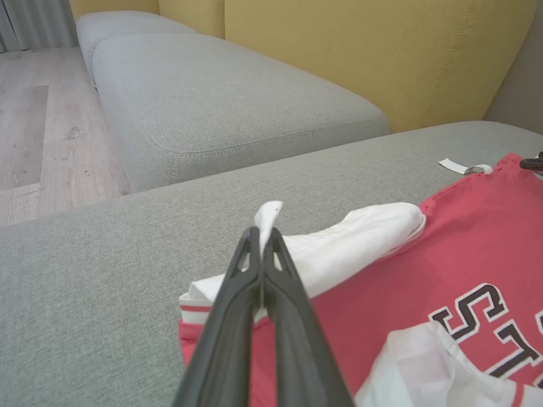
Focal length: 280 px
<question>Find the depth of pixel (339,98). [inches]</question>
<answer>25.5</answer>
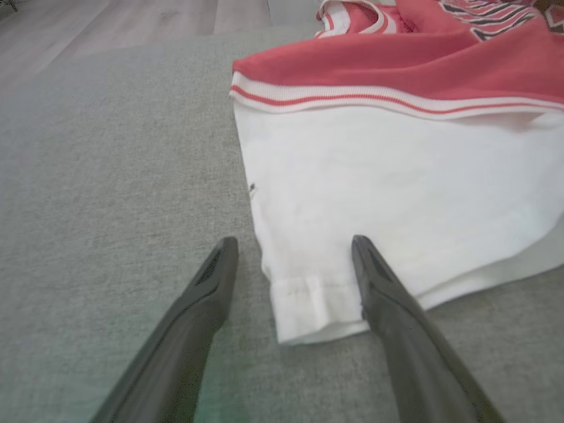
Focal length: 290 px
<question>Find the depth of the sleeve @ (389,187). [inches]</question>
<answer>4.5</answer>
